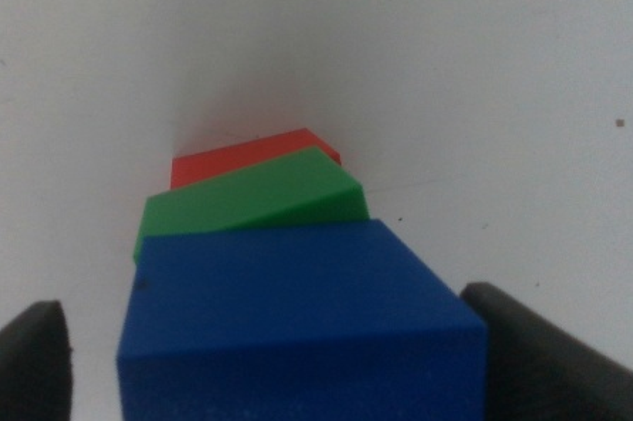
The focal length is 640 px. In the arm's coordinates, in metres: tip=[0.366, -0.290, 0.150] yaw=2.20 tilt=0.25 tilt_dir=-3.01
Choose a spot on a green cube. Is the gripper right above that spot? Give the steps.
Green cube: at (242, 206)
Where the gripper would land: (276, 335)
Gap right in the image ~ -0.001 m
Gap up in the image ~ 0.016 m
Image right, in the arm's axes = (cos(yaw), sin(yaw)) = (cos(2.20), sin(2.20)) = (-0.589, 0.808)
Image up, in the arm's axes = (-sin(yaw), cos(yaw)) = (-0.808, -0.589)
Move = gap right * image right + gap up * image up = -0.001 * (-0.589, 0.808) + 0.016 * (-0.808, -0.589) = (-0.012, -0.010) m
Goal = tip + move = (0.366, -0.290) + (-0.012, -0.010) = (0.354, -0.300) m
Length of the move = sqrt((-0.012)**2 + (-0.010)**2) = 0.016 m
Lined up (within 0.02 m)? 0.016 < 0.02, so yes
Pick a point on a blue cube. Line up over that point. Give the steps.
Blue cube: at (290, 320)
Where the gripper would land: (276, 335)
Gap right in the image ~ 0.000 m
Gap up in the image ~ 0.007 m
Image right, in the arm's axes = (cos(yaw), sin(yaw)) = (cos(2.20), sin(2.20)) = (-0.589, 0.808)
Image up, in the arm's axes = (-sin(yaw), cos(yaw)) = (-0.808, -0.589)
Move = gap right * image right + gap up * image up = 0.000 * (-0.589, 0.808) + 0.007 * (-0.808, -0.589) = (-0.006, -0.004) m
Goal = tip + move = (0.366, -0.290) + (-0.006, -0.004) = (0.360, -0.294) m
Length of the move = sqrt((-0.006)**2 + (-0.004)**2) = 0.007 m
Lined up to begin with (within 0.02 m)? 0.007 < 0.02, so yes
